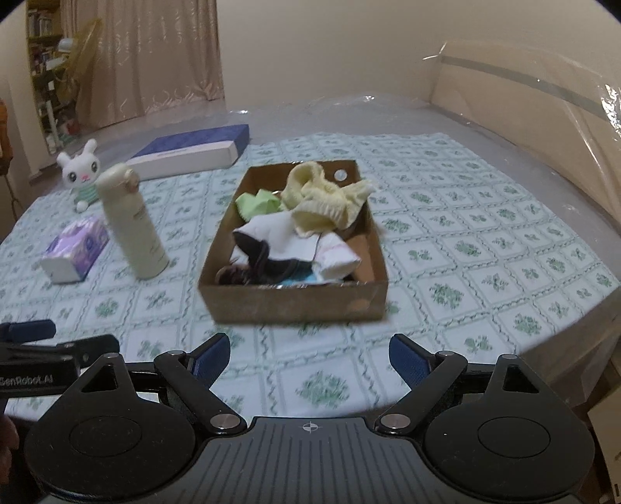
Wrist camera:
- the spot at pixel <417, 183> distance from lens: 61 cm.
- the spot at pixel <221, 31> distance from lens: 103 cm.
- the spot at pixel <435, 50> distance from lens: 121 cm.
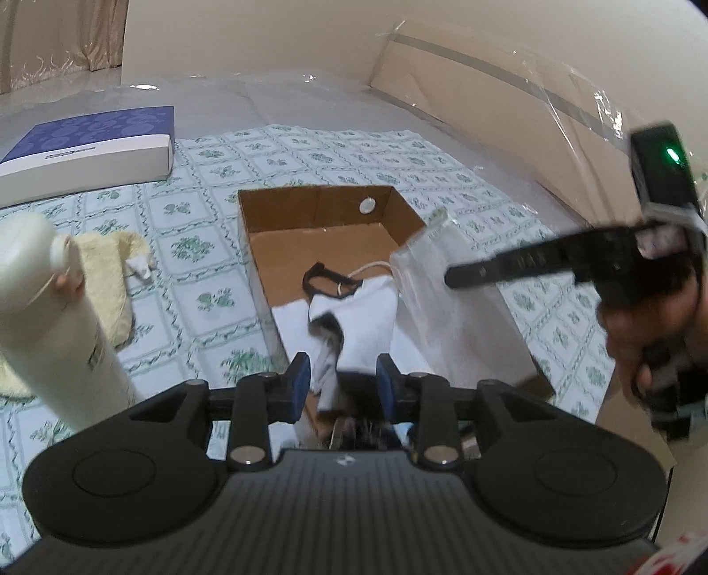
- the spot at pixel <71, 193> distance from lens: 37 cm.
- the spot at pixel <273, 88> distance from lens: 98 cm.
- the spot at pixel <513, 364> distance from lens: 21 cm.
